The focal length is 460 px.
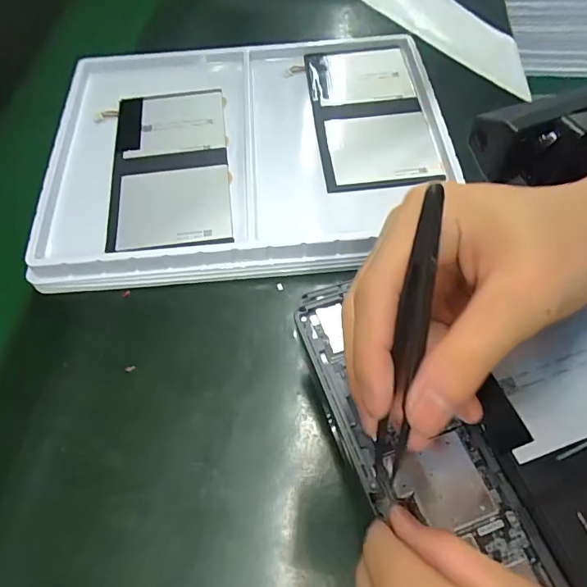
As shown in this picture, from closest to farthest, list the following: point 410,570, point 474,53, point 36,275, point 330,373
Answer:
point 410,570
point 330,373
point 36,275
point 474,53

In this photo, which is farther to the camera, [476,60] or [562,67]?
[562,67]

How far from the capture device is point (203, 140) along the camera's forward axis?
0.381 m

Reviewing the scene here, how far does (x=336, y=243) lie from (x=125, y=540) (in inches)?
8.81

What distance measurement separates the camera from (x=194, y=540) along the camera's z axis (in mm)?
256

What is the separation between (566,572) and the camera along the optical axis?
19.1 cm

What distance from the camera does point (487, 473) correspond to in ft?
0.698

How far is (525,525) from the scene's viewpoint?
201mm

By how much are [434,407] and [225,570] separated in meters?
0.166

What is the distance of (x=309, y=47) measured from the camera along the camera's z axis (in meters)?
0.430

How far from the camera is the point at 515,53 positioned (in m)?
0.491

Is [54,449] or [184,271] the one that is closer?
[54,449]

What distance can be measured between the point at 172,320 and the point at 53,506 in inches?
5.19

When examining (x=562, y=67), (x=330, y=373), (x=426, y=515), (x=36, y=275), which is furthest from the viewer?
(x=562, y=67)

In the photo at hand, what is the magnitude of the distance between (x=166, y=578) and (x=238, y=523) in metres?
0.046

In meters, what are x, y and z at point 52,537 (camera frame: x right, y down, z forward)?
(-0.136, 0.138, 0.258)

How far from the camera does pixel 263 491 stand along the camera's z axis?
26.4 cm

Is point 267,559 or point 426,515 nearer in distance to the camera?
point 426,515

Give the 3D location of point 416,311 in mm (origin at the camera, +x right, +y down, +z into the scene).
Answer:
(46, 7, 169)

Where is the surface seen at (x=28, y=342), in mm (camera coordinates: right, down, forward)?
(-184, 34, 317)

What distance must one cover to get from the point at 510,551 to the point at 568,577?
23mm

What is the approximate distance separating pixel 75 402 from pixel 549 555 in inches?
10.86

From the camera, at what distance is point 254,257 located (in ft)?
1.067
